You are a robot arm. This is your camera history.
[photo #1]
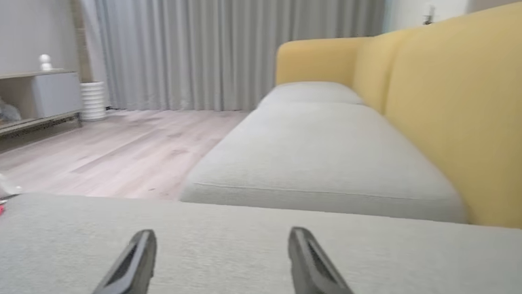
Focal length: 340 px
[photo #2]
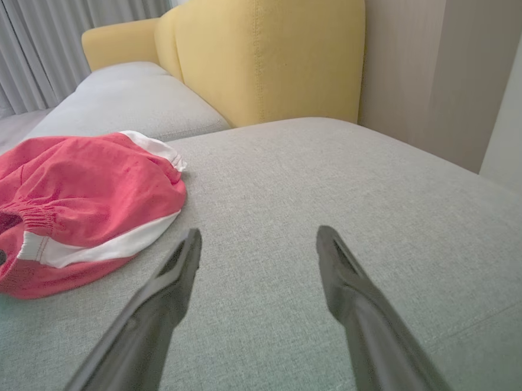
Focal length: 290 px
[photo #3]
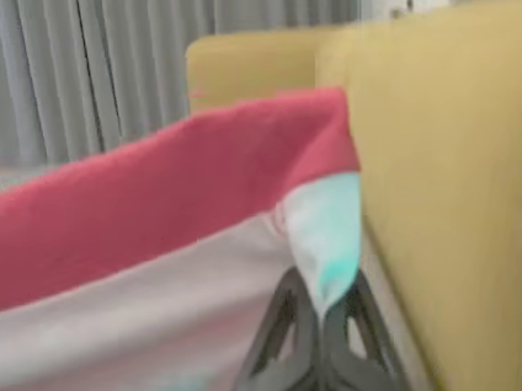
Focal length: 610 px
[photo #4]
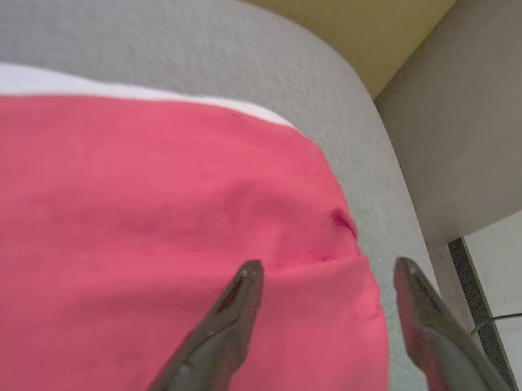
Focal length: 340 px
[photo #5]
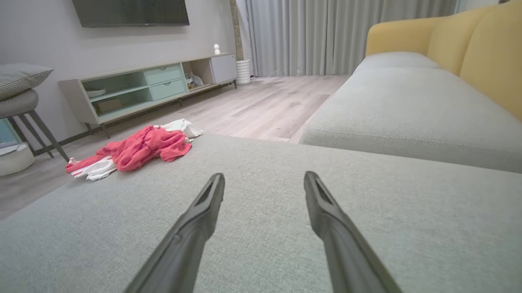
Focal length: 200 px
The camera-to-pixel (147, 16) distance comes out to 2.0 meters.
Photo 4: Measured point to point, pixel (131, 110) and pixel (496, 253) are 0.7 meters apart.
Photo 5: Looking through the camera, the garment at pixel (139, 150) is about 0.4 meters away.
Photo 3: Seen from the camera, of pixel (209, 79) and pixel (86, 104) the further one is pixel (86, 104).
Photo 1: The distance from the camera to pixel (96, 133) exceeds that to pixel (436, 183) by 2.0 meters.
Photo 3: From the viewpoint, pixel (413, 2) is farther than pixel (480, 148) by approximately 1.6 meters.
